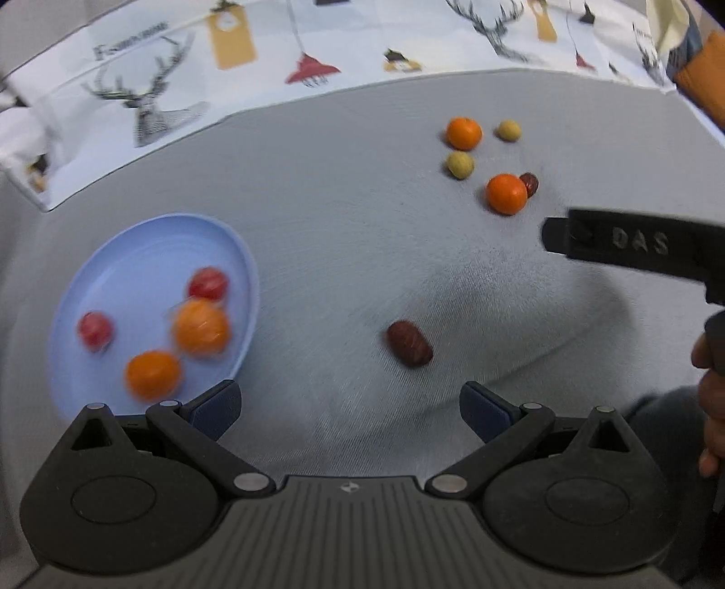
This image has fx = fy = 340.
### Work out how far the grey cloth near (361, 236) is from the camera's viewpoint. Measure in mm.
~255 millimetres

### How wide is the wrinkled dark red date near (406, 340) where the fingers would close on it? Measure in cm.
~2.1 centimetres

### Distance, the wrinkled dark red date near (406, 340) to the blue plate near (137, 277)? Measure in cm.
~22.4 centimetres

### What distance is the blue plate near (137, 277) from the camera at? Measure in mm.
~243 millimetres

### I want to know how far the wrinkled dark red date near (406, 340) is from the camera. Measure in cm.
~19.8 centimetres

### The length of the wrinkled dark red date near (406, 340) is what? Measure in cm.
~3.1 centimetres

